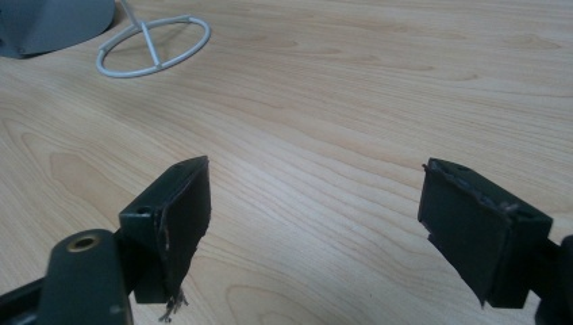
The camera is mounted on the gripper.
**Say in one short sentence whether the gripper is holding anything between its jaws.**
No, there is nothing between the jaws.

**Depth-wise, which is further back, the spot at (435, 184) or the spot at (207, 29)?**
The spot at (207, 29)

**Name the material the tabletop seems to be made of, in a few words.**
Wood or wood-effect laminate

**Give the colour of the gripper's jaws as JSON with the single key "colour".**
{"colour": "black"}

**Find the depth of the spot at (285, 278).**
144 mm

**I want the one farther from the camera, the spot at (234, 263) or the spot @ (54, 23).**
The spot @ (54, 23)

